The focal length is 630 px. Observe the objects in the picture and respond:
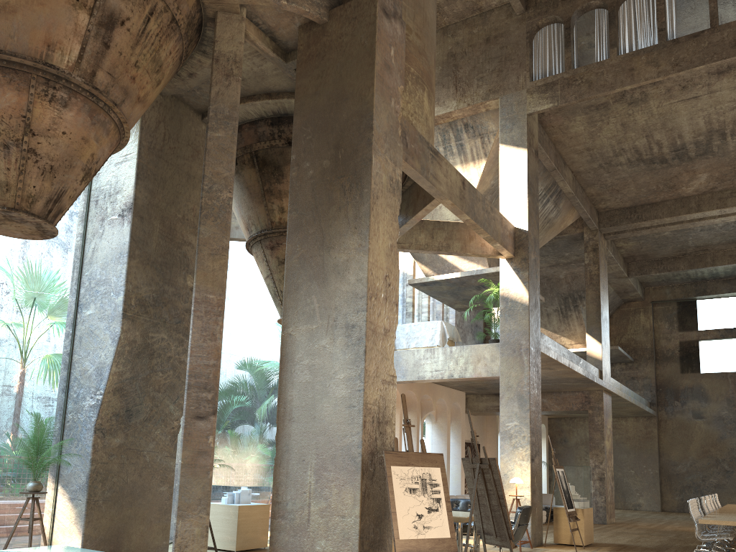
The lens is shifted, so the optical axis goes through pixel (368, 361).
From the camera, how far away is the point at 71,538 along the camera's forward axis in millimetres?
7794

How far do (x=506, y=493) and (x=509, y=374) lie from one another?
2.32m

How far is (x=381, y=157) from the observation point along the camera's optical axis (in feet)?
21.8

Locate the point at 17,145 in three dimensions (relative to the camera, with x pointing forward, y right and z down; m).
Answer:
(5.90, -3.28, -2.02)

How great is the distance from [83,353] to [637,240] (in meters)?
19.1

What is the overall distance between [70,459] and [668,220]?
17.2 metres

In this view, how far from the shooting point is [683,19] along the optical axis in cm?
1713

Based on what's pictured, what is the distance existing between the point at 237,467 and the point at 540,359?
39.1 meters

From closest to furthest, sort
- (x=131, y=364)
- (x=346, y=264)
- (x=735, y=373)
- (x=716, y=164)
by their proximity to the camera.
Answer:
(x=346, y=264) → (x=131, y=364) → (x=716, y=164) → (x=735, y=373)

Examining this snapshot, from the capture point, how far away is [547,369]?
50.1 ft

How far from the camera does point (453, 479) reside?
19.7m

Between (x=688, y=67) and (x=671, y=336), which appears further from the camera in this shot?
(x=671, y=336)

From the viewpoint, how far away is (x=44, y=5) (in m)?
5.65

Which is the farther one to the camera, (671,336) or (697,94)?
(671,336)

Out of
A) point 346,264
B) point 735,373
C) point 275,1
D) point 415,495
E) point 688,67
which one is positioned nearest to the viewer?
point 415,495

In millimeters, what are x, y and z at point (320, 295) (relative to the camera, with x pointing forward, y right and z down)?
(6582, -498, -692)

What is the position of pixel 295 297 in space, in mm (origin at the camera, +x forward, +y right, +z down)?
(6758, -773, -679)

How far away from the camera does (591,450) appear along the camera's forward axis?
18475mm

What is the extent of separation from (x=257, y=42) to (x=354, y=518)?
561cm

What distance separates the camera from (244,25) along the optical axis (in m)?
7.10

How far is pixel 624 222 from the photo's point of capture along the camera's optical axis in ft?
62.3

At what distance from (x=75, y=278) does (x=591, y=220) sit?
2723 cm

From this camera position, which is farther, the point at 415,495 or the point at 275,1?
the point at 275,1
